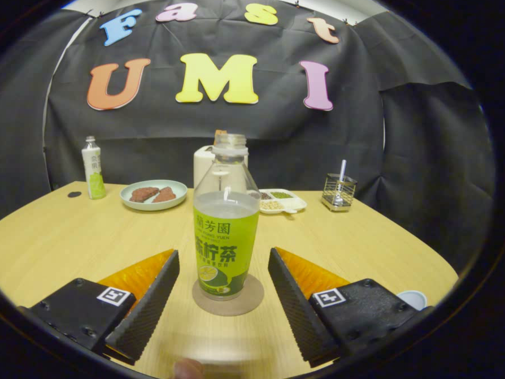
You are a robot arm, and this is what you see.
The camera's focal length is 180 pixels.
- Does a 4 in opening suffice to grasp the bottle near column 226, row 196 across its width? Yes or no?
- yes
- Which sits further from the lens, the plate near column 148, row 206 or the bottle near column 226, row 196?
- the plate
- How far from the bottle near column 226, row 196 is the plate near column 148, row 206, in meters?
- 0.328 m
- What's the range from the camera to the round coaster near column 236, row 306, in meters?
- 0.167 m
